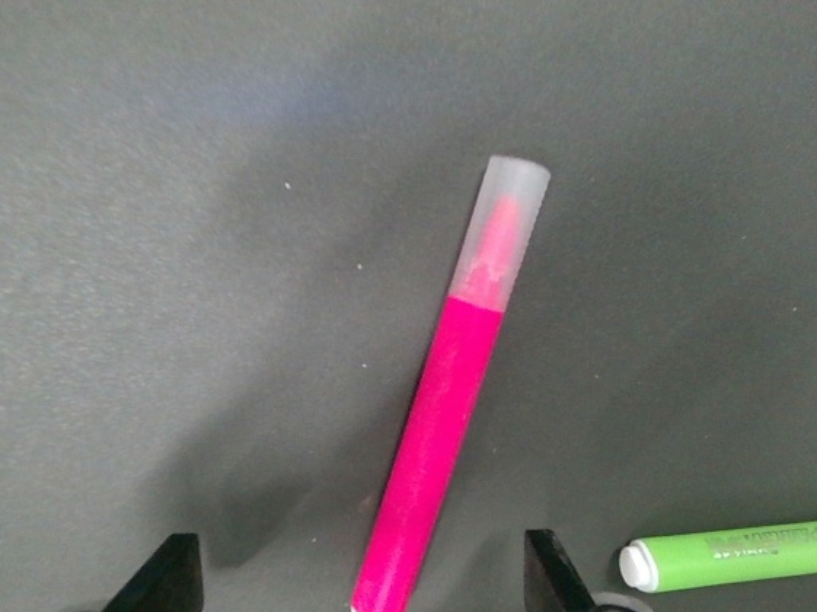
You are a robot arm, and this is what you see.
Measure the sideways offset of the pink marker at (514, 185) from the jaws. 3.9 cm right
How much higher or lower than the tool line is the pink marker, as seen by the wrist camera? 10.7 cm up
Give me the range from the camera to the pink marker. 14.4 cm
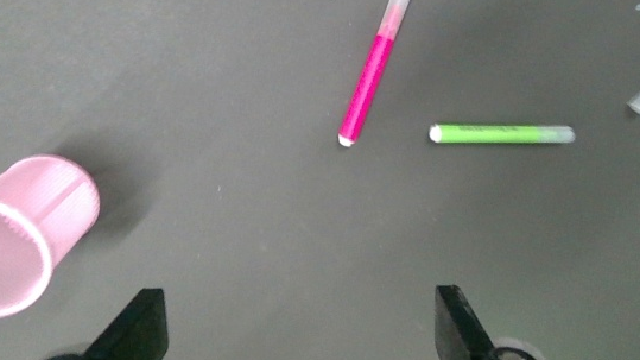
Measure the sideways offset of the pink marker from the jaws. 5.2 cm right
How much higher or lower than the tool line is the pink marker, as seen by the wrist camera? 12.1 cm up
Give me the range from the camera to the pink marker. 38.3 cm
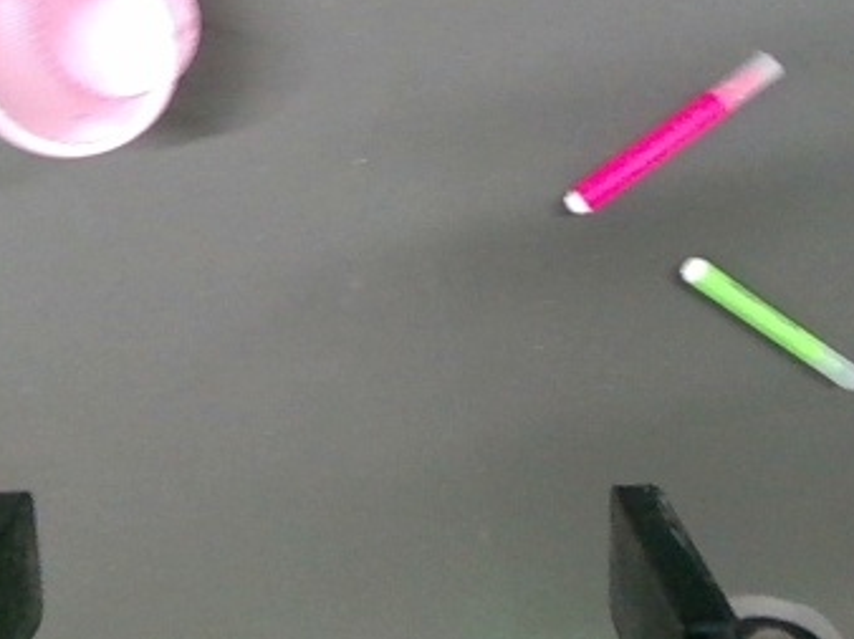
Measure the sideways offset of the pink marker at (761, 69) from the jaws. 21.3 cm right
How much higher or lower than the tool line is the pink cup, as seen by the wrist camera? 10.8 cm up
Give me the range from the camera to the pink cup. 50.1 cm
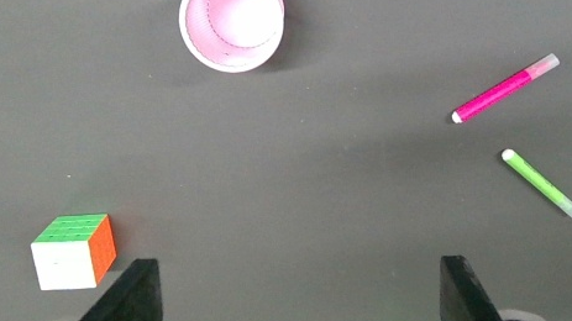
Measure the sideways offset of the pink cup from the jaws. 9.7 cm left
How much higher or lower than the tool line is the pink cup, as seen by the wrist camera? 13.6 cm up
Give me the range from the camera to the pink cup. 50.5 cm
